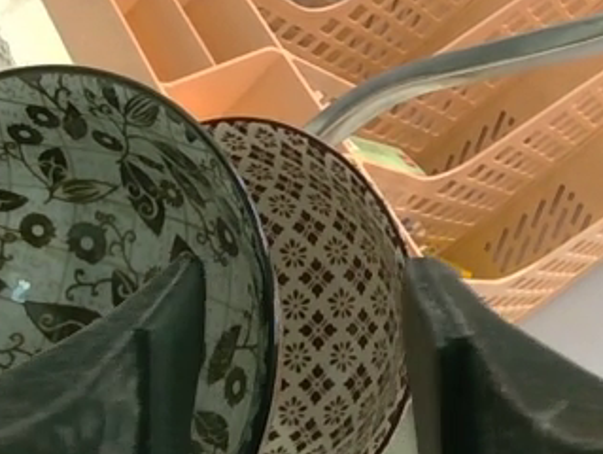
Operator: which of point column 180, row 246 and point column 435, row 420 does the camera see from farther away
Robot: point column 180, row 246
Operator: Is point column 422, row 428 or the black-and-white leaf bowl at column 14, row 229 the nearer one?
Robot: point column 422, row 428
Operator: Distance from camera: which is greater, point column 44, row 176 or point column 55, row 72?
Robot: point column 44, row 176
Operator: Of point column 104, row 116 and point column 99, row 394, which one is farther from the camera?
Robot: point column 104, row 116
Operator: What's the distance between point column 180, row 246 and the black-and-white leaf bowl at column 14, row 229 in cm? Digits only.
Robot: 4.4
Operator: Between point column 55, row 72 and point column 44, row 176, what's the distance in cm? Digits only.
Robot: 3.8
